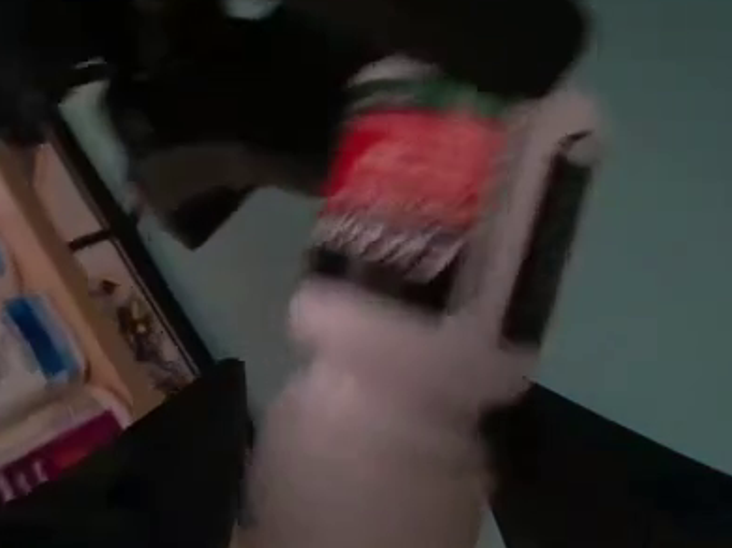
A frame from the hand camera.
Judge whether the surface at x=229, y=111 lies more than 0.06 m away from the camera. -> yes
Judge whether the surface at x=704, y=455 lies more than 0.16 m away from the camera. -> yes
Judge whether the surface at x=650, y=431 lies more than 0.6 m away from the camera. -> no
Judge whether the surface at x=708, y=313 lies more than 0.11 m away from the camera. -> yes
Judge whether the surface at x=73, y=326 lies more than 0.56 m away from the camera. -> no
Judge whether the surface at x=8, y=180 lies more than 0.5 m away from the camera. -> no
